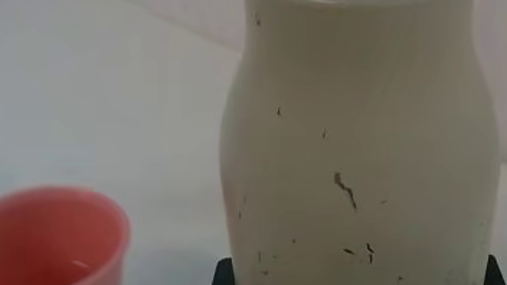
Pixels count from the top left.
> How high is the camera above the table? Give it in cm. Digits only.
25.6
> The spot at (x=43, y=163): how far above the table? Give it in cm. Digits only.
0.0
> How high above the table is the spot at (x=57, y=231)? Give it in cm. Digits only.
6.3
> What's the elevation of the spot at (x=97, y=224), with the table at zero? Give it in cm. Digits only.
7.2
